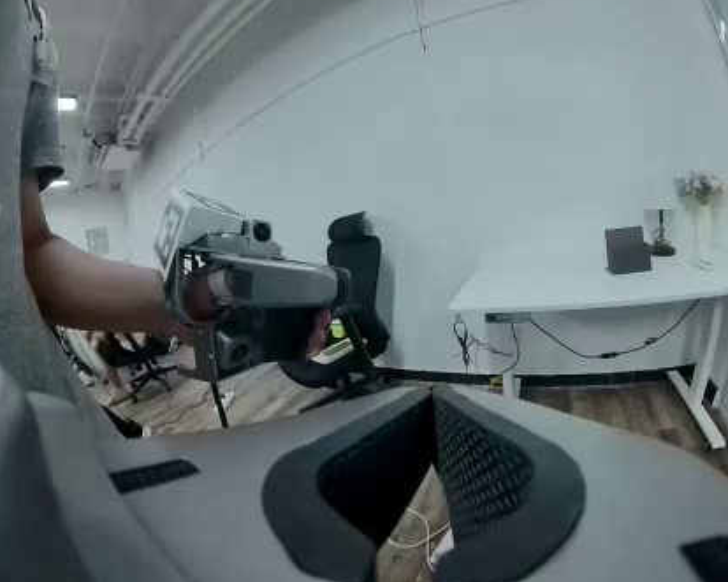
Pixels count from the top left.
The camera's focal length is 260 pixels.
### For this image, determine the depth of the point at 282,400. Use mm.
Around 1960 mm.

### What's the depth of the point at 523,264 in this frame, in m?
Around 1.113 m.

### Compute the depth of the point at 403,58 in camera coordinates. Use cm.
Around 118.1 cm.

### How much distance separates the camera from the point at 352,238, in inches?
Around 62.0 in.

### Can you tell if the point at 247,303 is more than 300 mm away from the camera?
No.

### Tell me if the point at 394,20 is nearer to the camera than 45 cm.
No.

